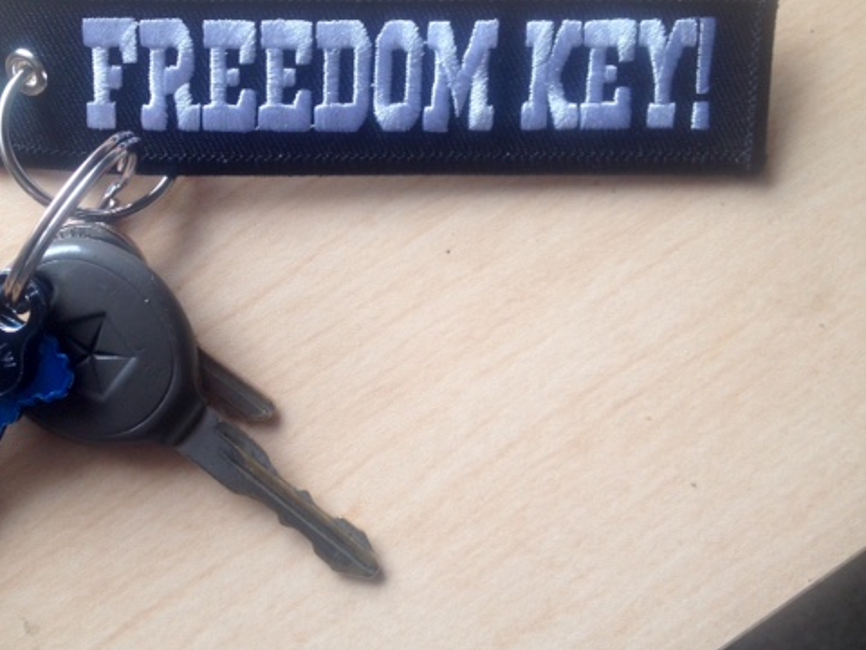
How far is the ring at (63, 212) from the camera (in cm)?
18.2
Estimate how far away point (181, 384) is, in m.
0.189
